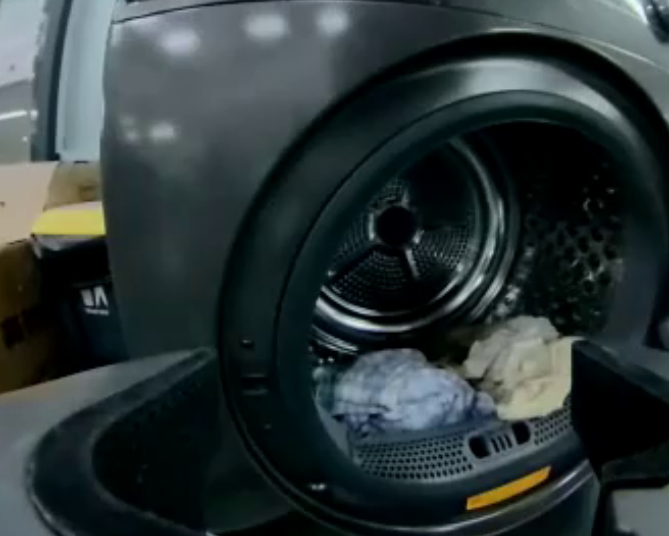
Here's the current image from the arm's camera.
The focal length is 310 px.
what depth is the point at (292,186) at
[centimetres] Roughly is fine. around 17 centimetres
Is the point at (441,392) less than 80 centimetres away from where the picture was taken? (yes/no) yes
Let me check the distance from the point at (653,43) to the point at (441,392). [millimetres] around 432 millimetres
